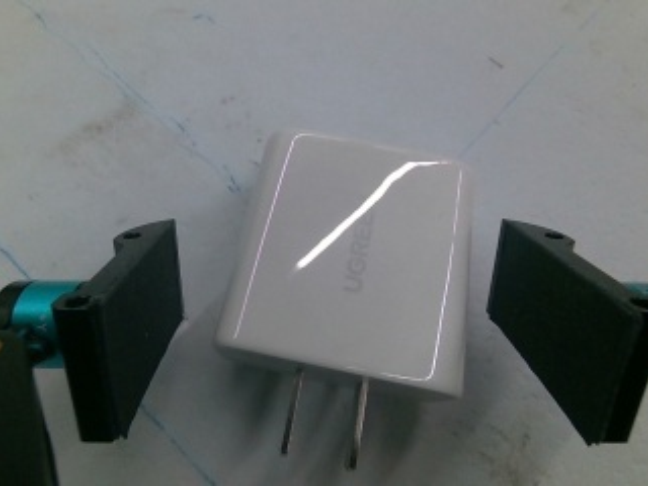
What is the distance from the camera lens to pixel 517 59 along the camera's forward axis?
14.3cm

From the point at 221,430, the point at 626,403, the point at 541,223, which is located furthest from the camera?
the point at 541,223

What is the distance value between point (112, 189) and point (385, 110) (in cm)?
8.1

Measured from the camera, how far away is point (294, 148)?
0.097 m

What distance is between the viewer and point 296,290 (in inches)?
3.34

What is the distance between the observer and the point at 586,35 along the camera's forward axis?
150 mm

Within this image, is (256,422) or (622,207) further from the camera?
(622,207)

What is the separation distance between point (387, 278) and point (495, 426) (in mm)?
46

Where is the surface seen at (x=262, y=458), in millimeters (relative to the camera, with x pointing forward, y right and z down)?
(94, -13, 47)

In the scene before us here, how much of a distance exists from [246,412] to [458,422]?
0.048 metres

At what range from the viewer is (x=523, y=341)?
8.6cm

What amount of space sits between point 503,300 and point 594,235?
49 mm

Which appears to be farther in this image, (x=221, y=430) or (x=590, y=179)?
(x=590, y=179)

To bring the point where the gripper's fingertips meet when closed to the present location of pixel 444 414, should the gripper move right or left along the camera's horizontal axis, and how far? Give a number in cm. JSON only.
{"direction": "right", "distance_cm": 2.5}

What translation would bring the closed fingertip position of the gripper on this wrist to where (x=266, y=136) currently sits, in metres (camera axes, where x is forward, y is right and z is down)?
(0.011, -0.019, -0.038)

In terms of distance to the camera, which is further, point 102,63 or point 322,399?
point 102,63

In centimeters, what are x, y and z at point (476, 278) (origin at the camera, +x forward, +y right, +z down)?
(11.5, 3.9, 0.9)

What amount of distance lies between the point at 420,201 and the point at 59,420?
8.9cm

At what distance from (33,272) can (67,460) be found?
1.77 inches

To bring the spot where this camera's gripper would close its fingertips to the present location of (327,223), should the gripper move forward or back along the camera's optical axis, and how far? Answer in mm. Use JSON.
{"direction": "back", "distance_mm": 23}

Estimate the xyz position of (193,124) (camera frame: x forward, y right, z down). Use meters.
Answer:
(0.124, -0.038, -0.034)

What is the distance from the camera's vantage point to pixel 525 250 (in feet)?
0.279

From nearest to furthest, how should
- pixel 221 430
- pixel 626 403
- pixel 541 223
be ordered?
pixel 626 403, pixel 221 430, pixel 541 223

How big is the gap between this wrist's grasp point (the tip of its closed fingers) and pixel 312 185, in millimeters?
29

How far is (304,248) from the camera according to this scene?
0.088 metres

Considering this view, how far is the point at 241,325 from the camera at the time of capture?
8.2 centimetres

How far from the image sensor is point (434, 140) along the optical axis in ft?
0.423
